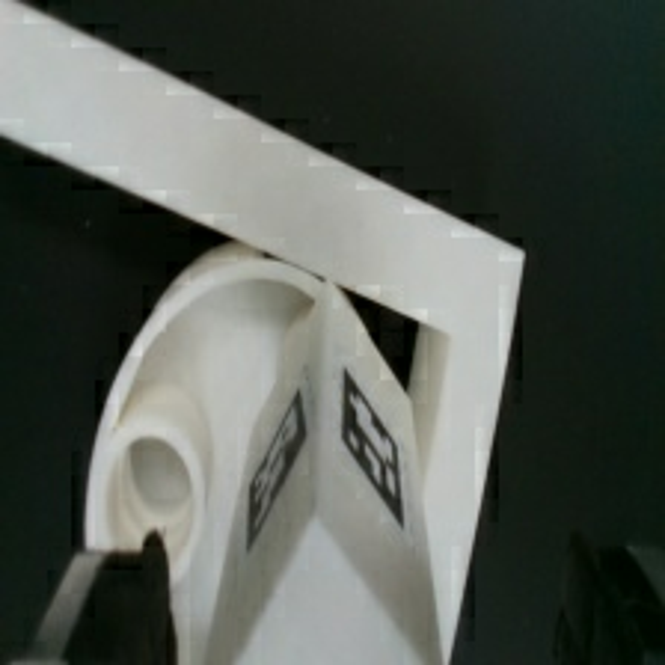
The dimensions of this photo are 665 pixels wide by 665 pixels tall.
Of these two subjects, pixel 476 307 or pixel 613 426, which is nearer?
pixel 476 307

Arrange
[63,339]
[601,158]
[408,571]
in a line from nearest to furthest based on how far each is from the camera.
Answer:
[408,571], [63,339], [601,158]

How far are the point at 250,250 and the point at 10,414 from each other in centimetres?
9.3

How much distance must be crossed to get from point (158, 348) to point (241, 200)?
0.134 ft

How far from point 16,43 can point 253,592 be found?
100mm

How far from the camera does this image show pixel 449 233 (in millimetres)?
143

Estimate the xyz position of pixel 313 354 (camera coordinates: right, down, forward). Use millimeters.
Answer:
(-6, 4, 119)

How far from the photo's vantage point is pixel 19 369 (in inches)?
6.22

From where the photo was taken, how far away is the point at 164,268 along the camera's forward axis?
161 mm

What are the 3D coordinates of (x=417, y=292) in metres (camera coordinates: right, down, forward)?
(0.025, -0.006, 0.144)

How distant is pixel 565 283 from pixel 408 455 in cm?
9.5

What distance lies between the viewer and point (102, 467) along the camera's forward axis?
138 mm

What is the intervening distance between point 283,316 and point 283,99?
0.042 meters

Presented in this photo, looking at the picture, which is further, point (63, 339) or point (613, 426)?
point (613, 426)

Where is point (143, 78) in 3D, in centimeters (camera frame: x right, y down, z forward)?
(-5.1, -3.7, 12.4)

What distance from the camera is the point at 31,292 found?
0.510 ft

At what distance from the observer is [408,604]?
3.61 inches

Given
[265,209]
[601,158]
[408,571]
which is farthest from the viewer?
[601,158]

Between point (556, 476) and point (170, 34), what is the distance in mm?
173

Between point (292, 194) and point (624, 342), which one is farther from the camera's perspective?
point (624, 342)

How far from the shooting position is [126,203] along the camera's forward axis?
0.157 meters

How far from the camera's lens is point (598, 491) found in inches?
7.76

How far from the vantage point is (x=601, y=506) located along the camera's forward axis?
19.8cm
